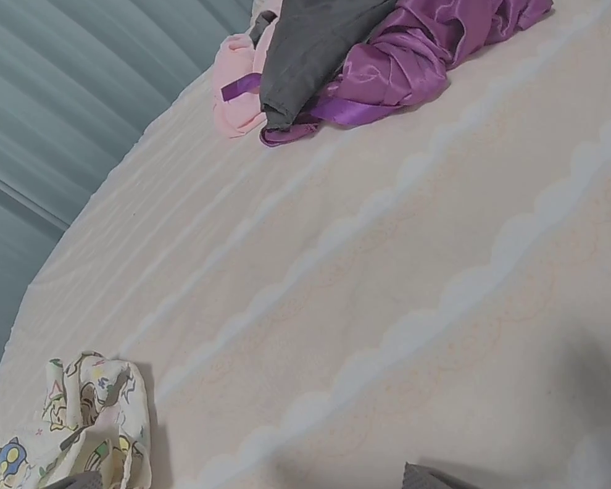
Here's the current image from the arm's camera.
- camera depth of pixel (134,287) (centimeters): 31
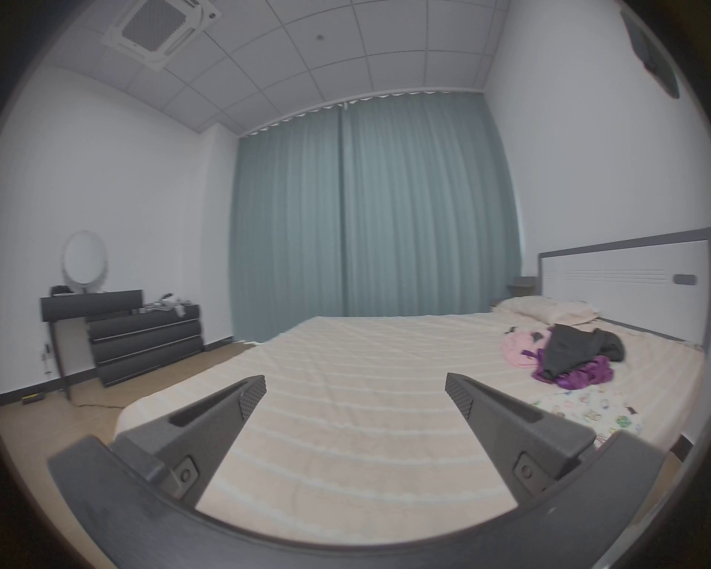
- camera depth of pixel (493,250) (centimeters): 160
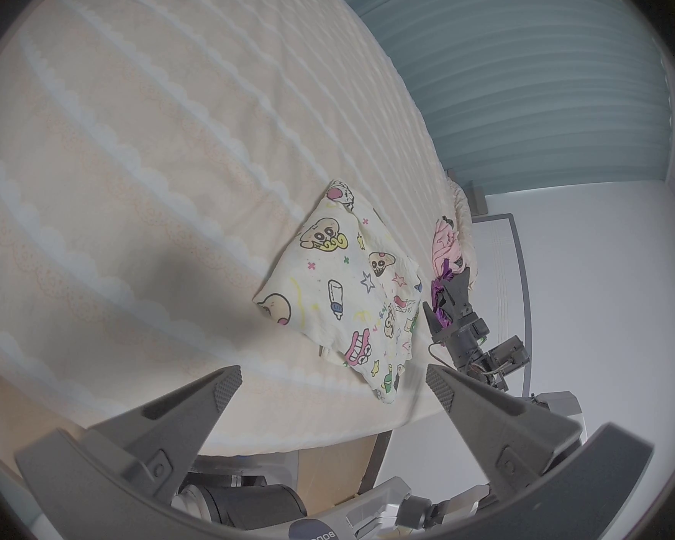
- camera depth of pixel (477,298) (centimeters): 120
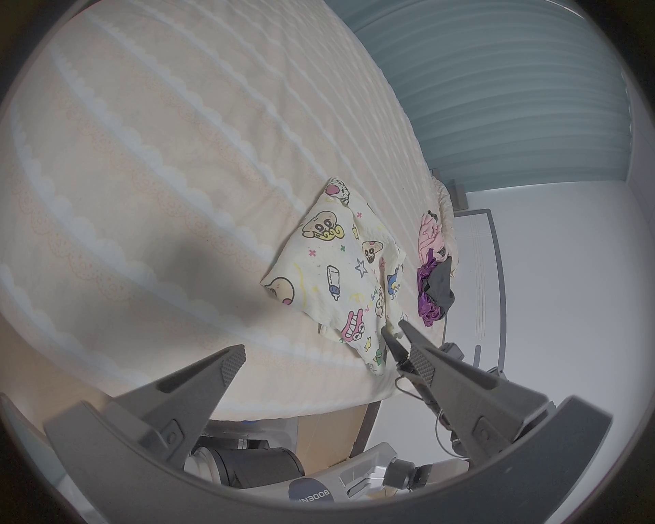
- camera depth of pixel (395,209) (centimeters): 46
